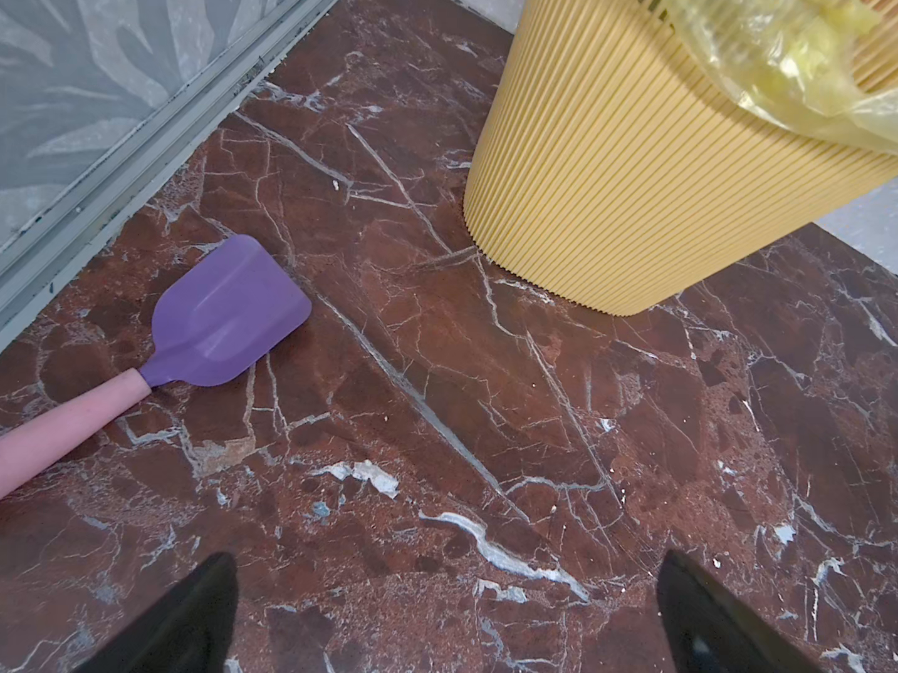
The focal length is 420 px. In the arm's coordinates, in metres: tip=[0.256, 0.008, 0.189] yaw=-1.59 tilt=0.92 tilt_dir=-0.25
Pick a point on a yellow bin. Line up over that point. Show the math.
Yellow bin: pixel (633, 184)
Spot straight below the gripper: (354, 556)
Error right in the image ≈ 0.120 m
Error up in the image ≈ 0.171 m
Image right, in the arm's axes = (cos(yaw), sin(yaw)) = (cos(-1.59), sin(-1.59)) = (-0.019, -1.000)
Image up, in the arm's axes = (-sin(yaw), cos(yaw)) = (1.000, -0.019)
Move = error right × image right + error up × image up = 0.120 × (-0.019, -1.000) + 0.171 × (1.000, -0.019) = (0.169, -0.123) m
New position = tip + move = (0.256, 0.008) + (0.169, -0.123) = (0.425, -0.115) m
Distance to move = √(0.169² + (-0.123)²) = 0.209 m
Lined up before the move (within 0.02 m)? 0.209 ≥ 0.02, so no
